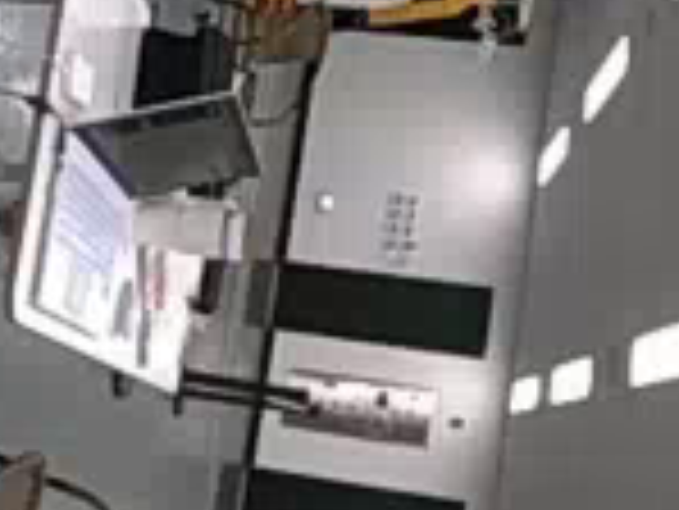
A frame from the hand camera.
Question: What distance is the point at (47, 193) from the camera at, in feet?
Answer: 4.1

Question: Range to the point at (330, 289), in feet?
Answer: 30.3

Question: Is the point at (435, 216) in excess of 10 ft from the lens?
Answer: Yes

Question: Estimate the distance from the camera to the point at (280, 507). [feet]
Answer: 30.8

